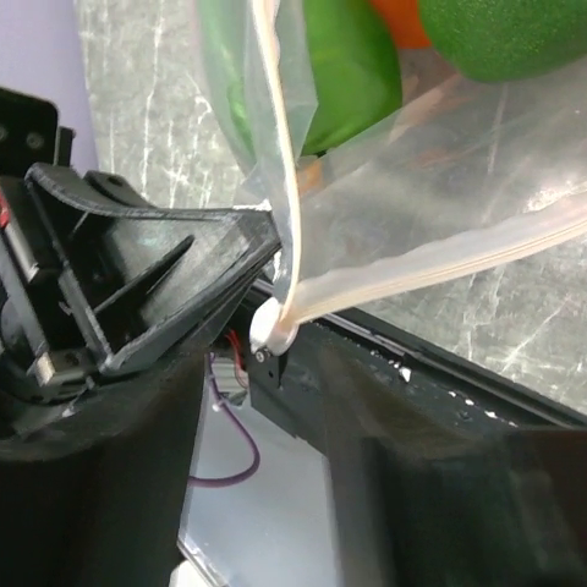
1. The green fruit at 494,39: left or right of the hand?
right
2. How far forward is the green fruit at 494,39, measured from the fingertips along where the gripper points? (Unit: centimeters) Number only.
6.7
